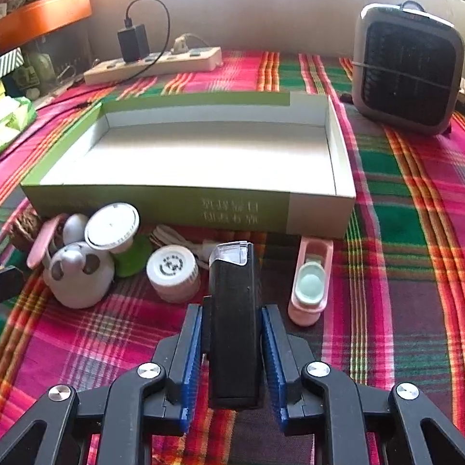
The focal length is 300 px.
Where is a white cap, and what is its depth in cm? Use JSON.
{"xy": [171, 269], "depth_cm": 15.3}
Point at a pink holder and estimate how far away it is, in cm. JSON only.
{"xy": [315, 253], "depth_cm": 15.5}
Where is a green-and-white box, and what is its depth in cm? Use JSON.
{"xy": [224, 160], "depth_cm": 24.1}
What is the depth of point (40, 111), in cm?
41.6
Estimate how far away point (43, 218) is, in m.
0.219
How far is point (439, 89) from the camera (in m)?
0.210
